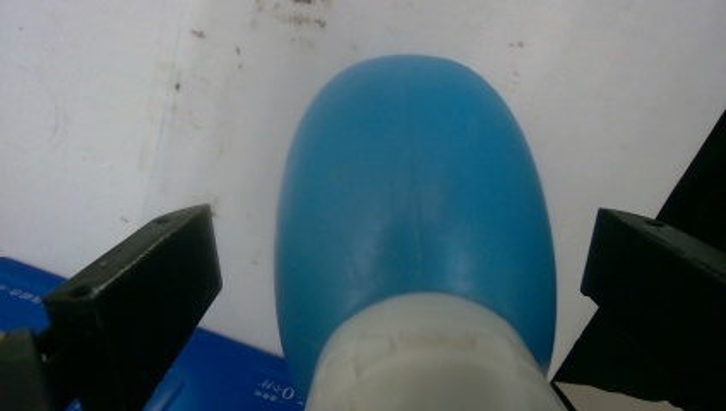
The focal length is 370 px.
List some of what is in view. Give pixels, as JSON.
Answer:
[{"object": "blue bottle", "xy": [415, 206]}]

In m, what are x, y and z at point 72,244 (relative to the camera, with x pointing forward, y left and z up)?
(0.243, 0.192, -0.025)

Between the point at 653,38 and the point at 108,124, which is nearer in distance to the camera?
the point at 653,38

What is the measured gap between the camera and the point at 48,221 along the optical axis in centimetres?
23.9

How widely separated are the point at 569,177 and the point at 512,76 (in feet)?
0.224

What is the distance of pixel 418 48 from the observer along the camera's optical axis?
0.201 meters

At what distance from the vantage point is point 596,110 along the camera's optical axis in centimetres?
20.7

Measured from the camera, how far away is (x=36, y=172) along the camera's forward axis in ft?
0.754

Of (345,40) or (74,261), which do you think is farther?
(74,261)

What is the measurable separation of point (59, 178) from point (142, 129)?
67 mm

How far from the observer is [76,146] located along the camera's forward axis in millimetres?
224

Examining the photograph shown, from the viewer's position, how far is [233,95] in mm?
212

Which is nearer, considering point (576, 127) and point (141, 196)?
point (576, 127)

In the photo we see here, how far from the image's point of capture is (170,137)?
0.220 m

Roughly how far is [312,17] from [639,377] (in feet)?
1.038

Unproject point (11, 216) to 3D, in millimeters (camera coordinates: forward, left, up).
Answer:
(239, 228, -7)

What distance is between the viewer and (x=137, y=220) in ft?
0.773
